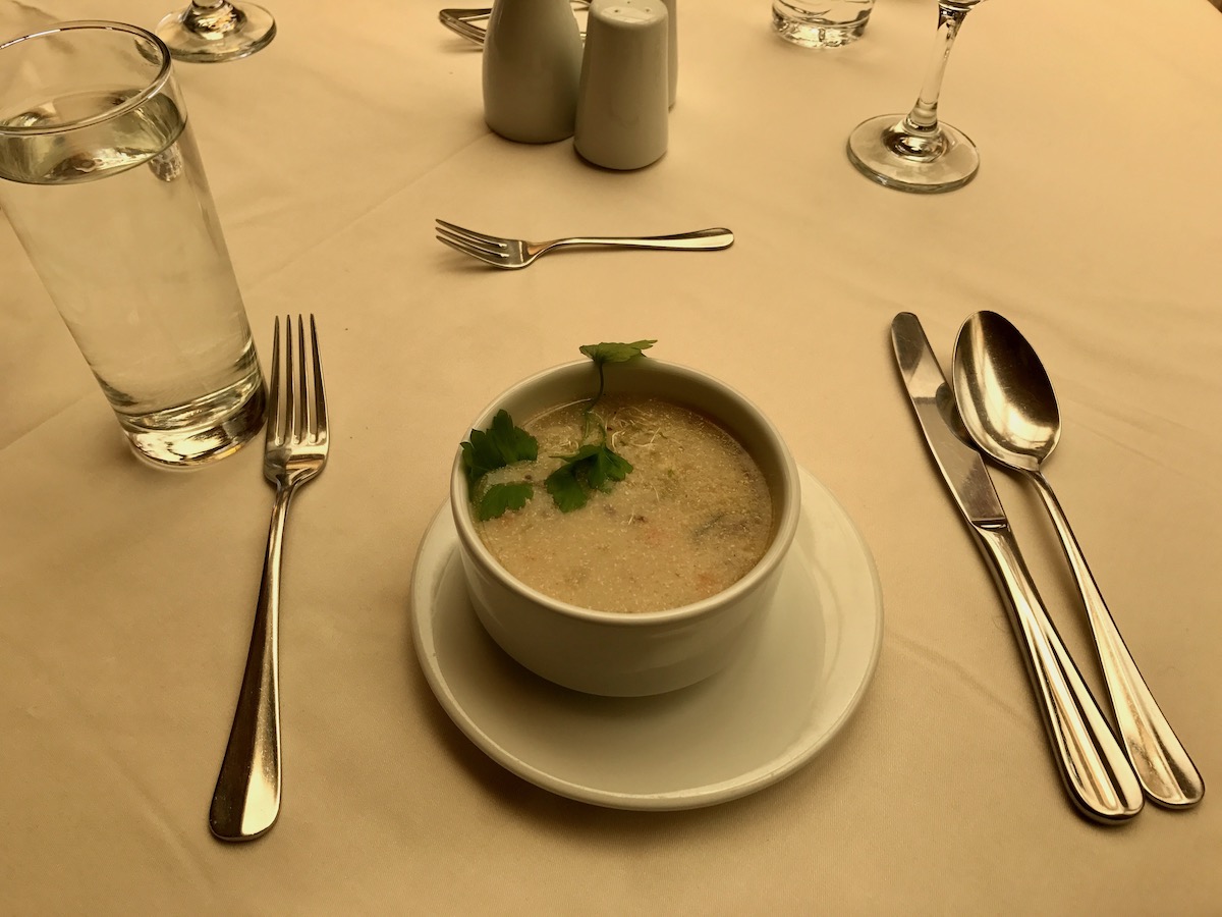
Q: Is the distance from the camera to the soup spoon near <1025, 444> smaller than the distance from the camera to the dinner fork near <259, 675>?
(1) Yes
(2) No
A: (2)
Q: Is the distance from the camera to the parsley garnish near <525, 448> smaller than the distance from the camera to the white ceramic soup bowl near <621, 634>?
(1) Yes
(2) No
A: (2)
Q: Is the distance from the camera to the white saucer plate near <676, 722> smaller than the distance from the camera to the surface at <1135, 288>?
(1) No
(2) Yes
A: (2)
